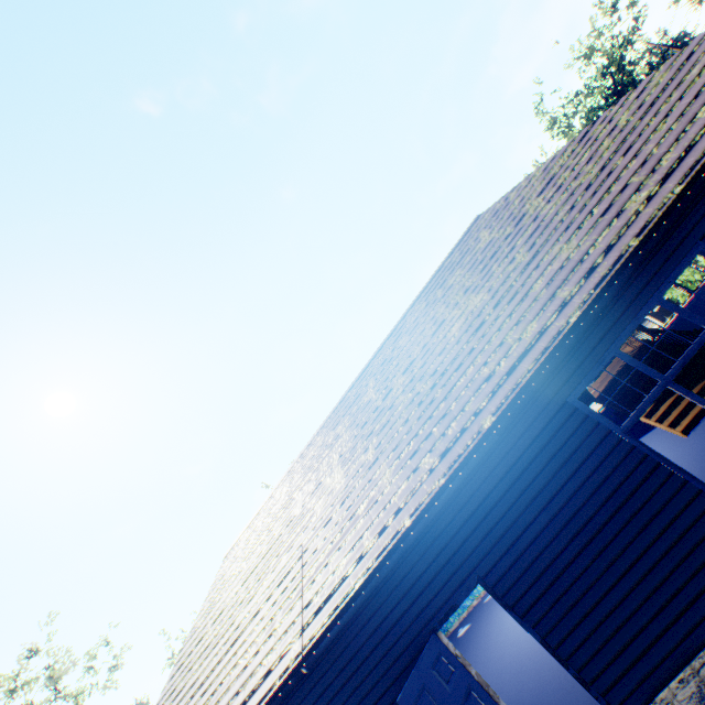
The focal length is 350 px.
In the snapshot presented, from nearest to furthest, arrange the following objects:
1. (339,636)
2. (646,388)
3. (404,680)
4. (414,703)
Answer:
(414,703) → (404,680) → (339,636) → (646,388)

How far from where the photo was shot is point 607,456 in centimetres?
504

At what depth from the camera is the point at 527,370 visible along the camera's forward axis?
5.48 metres

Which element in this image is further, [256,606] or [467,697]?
[256,606]

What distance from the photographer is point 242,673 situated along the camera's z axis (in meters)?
7.31

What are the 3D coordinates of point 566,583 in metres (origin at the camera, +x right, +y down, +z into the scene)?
(3.03, 3.26, 4.98)

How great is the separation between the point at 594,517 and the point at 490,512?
1.37 meters

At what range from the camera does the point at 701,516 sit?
4547 millimetres

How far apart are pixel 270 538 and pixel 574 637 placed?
796 centimetres

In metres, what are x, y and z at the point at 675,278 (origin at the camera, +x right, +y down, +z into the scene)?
(4.64, -1.07, 5.06)

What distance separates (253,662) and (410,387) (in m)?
6.60

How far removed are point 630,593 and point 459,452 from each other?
8.93ft

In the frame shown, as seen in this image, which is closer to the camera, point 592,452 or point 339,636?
point 592,452

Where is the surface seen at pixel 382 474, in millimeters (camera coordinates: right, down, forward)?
(624, 2506, 7258)

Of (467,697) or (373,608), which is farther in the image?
(373,608)

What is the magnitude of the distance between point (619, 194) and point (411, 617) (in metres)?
7.92

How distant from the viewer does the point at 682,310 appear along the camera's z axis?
497 centimetres

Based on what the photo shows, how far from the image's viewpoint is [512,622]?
9.68 m

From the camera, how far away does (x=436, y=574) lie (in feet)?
18.6

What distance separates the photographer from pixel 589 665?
15.5ft

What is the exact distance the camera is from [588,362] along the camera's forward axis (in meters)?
5.32

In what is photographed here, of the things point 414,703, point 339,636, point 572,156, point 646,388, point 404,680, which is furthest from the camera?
point 646,388

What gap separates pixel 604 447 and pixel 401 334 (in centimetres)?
669
